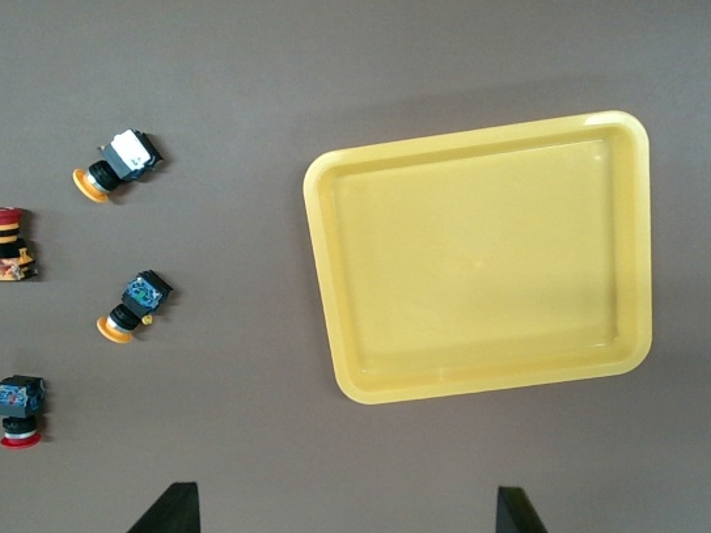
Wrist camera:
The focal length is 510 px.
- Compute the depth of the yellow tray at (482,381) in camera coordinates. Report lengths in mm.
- It's roughly 546 millimeters from the lens.
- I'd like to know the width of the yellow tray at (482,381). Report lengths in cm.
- Approximately 33.7 centimeters.
